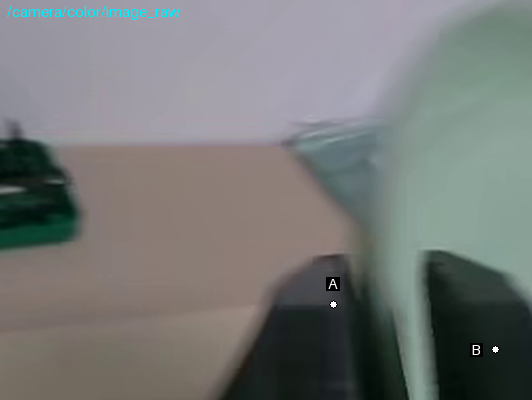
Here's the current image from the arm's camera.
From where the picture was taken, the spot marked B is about 7.1 centimetres away.
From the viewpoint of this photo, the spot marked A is 8.0 centimetres away.
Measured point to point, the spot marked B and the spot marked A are 1.7 centimetres apart.
